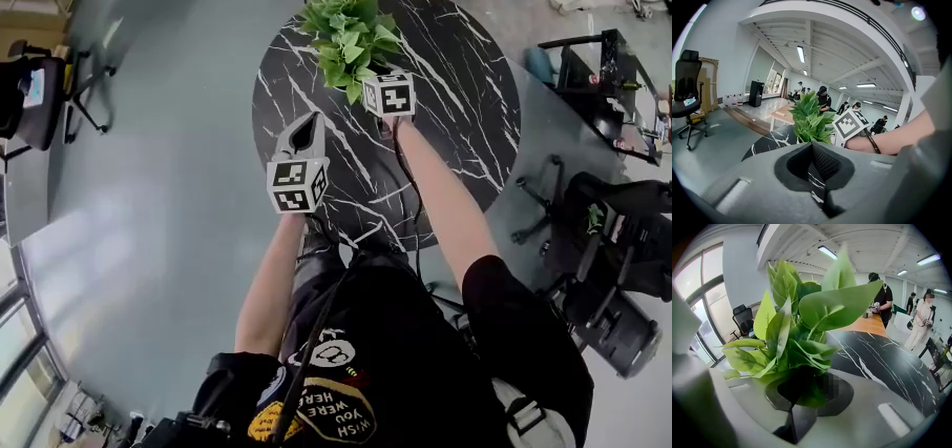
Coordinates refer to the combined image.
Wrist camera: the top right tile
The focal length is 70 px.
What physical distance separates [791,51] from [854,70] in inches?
116.23

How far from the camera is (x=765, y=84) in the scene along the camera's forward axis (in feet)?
11.050

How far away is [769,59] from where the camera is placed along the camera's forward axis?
2661 millimetres

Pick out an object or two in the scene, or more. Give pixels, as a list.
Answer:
- plant (810, 118)

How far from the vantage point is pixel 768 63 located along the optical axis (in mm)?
2825

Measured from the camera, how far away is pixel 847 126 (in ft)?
0.532

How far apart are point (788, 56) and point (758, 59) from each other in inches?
67.63

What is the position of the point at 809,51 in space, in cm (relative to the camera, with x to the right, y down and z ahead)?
(-10.1, -224.6, 200.1)

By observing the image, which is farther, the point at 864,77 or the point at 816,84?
the point at 816,84

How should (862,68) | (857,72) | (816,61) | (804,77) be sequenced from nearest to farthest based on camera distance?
1. (862,68)
2. (857,72)
3. (816,61)
4. (804,77)

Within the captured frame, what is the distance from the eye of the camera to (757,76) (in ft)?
8.200

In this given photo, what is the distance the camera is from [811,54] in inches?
90.41

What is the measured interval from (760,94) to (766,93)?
1.501 m

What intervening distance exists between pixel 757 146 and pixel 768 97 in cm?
472.2

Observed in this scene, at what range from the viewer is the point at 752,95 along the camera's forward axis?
2164mm

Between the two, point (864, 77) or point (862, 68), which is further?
point (864, 77)

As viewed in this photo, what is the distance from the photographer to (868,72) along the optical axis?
6.181 feet

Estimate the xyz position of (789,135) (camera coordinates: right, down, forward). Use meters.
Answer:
(-0.130, 0.143, 0.360)
